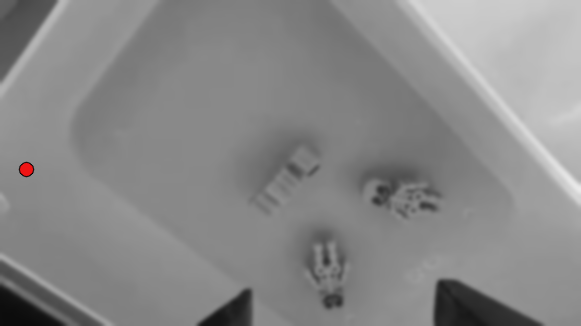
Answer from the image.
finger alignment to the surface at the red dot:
Left by 99 mm; up by 15 mm.
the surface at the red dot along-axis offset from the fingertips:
65 mm.
